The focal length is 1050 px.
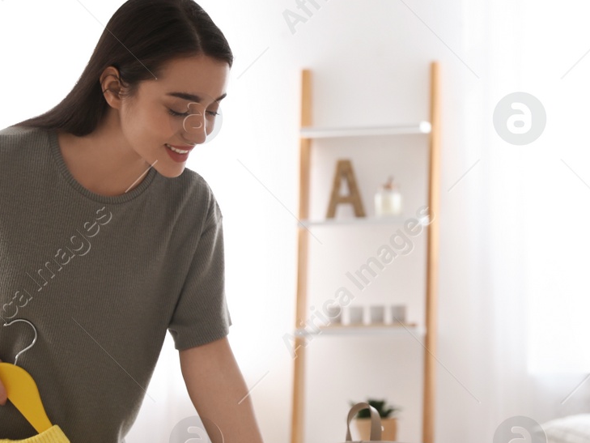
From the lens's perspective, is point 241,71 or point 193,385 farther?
point 241,71

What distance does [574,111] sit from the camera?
3.36 m

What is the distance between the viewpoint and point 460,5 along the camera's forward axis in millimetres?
3545

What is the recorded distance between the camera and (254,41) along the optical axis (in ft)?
12.2

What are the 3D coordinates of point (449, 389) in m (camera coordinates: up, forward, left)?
(-0.56, 3.43, -0.51)

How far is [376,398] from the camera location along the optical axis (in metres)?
3.53

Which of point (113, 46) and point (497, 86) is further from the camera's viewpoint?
point (497, 86)

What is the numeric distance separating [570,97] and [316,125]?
882 mm

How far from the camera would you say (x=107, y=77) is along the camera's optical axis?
1.40m

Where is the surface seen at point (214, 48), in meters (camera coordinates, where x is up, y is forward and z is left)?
(0.22, 1.39, 0.10)

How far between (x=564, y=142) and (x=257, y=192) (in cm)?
105

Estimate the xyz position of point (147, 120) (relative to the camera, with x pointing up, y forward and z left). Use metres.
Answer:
(0.13, 1.37, 0.19)

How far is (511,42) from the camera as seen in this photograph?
344 cm

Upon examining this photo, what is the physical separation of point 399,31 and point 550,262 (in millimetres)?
951

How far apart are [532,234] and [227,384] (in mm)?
2066

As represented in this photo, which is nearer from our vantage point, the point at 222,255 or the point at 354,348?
the point at 222,255

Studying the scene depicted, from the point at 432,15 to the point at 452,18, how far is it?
7 centimetres

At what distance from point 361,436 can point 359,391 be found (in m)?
0.48

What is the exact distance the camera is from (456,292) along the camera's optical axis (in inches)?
137

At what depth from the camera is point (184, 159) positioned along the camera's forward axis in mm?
1432

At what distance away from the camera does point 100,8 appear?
3.67 meters
